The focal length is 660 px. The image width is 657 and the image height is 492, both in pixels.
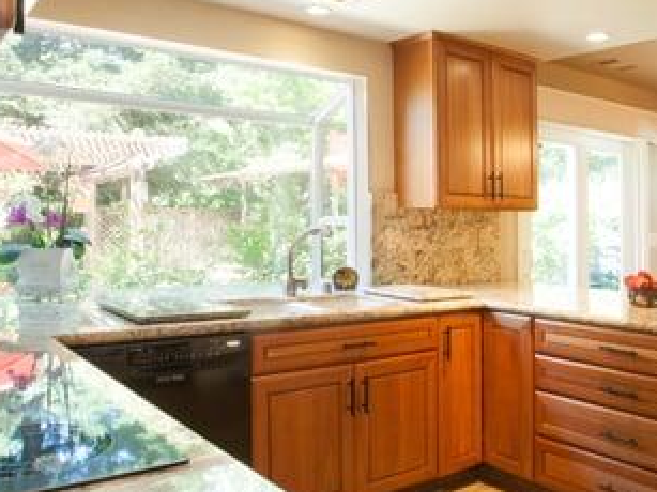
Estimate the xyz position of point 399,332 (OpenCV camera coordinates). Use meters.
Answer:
(0.31, 0.37, 2.82)

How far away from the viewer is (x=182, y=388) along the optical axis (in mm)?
2265

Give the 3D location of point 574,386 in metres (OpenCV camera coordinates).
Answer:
(1.02, 0.58, 2.67)

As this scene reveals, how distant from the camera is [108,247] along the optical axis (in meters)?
2.94

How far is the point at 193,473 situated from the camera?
857 mm

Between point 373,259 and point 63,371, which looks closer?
point 63,371

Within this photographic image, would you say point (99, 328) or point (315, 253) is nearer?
point (99, 328)

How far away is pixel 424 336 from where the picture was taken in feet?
9.50

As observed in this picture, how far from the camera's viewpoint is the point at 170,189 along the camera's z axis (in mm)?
3072

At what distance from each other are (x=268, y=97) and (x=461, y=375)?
1.66 meters

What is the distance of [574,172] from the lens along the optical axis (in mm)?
4670

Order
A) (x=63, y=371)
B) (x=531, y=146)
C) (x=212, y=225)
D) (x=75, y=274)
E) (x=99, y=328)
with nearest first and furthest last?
(x=63, y=371) → (x=99, y=328) → (x=75, y=274) → (x=212, y=225) → (x=531, y=146)

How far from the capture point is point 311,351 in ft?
8.47

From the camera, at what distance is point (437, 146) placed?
3.39m

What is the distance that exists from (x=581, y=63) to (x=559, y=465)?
2801 mm

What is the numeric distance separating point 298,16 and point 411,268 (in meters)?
1.42

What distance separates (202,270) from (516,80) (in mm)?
2045

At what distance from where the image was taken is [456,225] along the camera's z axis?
3.87m

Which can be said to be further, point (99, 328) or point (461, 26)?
point (461, 26)

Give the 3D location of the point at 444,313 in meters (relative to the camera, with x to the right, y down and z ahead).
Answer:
(0.52, 0.31, 2.96)

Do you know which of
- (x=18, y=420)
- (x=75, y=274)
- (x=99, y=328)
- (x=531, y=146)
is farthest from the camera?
(x=531, y=146)

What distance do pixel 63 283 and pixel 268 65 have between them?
1.44 m

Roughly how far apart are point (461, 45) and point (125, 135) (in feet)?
5.78
